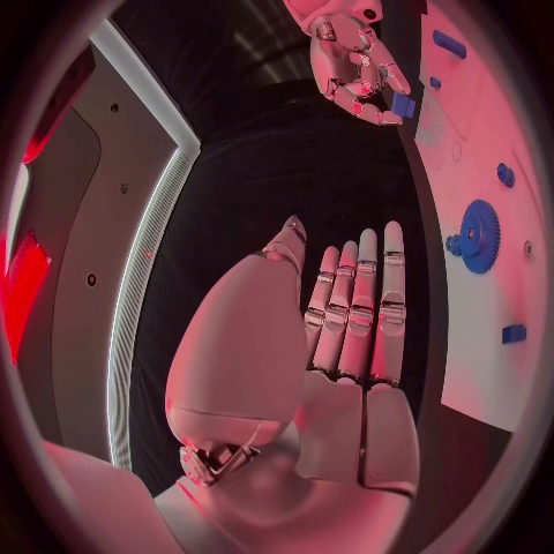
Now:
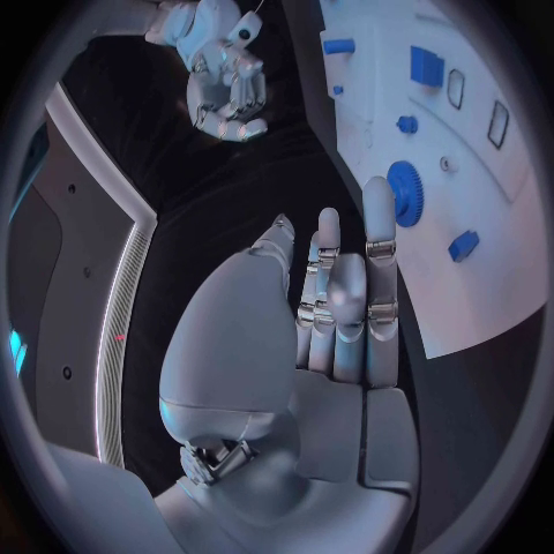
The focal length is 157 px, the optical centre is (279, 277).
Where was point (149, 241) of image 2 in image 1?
[190, 167]
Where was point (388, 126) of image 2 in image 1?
[483, 158]
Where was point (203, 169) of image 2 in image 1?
[257, 106]
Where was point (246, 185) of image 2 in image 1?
[301, 135]
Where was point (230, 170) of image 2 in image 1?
[285, 114]
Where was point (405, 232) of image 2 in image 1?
[470, 275]
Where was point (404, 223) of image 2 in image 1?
[470, 266]
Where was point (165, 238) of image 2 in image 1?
[207, 167]
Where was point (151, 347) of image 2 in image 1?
[177, 271]
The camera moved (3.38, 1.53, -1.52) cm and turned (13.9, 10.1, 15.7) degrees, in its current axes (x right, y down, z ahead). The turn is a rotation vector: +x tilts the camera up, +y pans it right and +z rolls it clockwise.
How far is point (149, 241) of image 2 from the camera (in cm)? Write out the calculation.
Match in image 1: (190, 167)
Lens distortion: too large to triangulate
Depth ≈ 119.1 cm
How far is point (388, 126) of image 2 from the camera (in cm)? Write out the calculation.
Match in image 1: (483, 158)
Lens distortion: too large to triangulate
Depth ≈ 12.7 cm
